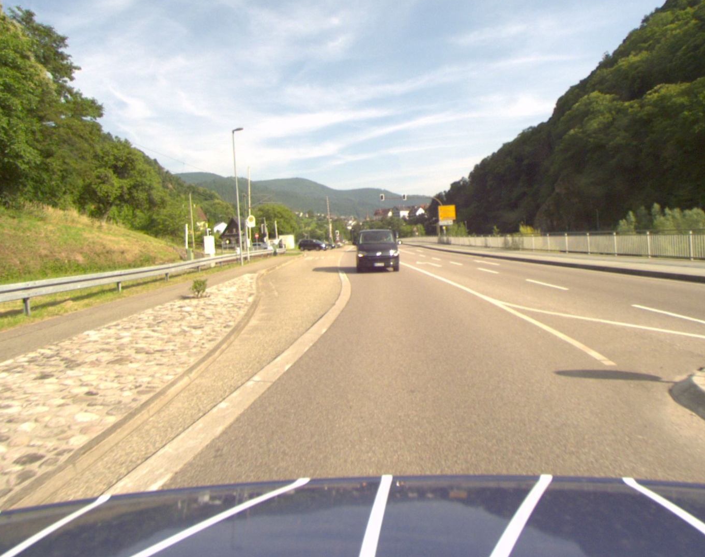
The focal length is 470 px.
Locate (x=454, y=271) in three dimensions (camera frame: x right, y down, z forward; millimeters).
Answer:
(4796, -389, 21280)

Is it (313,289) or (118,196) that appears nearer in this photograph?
(313,289)

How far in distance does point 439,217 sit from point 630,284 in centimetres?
4961

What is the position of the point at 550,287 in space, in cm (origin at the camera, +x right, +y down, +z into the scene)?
(603, 24, 1381)

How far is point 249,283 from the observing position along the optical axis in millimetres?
17260

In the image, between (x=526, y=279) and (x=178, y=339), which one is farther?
(x=526, y=279)

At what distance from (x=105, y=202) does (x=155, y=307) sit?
36166 mm

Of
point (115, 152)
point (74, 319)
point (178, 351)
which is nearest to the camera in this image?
point (178, 351)

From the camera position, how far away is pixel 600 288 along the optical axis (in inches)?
510

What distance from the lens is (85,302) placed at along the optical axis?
43.3 feet

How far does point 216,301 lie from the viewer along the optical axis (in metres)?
12.6

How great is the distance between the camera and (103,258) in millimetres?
31257

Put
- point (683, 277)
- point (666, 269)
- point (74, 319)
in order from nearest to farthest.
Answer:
1. point (74, 319)
2. point (683, 277)
3. point (666, 269)

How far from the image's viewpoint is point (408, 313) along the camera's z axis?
10.0 m

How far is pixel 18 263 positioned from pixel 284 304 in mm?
19271

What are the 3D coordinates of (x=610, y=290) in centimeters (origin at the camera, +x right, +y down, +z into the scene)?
(732, 31, 1274)

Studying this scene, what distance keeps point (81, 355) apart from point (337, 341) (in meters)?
3.67

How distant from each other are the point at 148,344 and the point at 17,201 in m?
32.9

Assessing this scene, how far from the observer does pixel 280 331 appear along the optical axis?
873cm

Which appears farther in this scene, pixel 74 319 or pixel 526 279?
pixel 526 279

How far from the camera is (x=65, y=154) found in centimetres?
3375

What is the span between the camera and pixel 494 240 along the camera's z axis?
130ft

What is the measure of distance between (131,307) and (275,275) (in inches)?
393
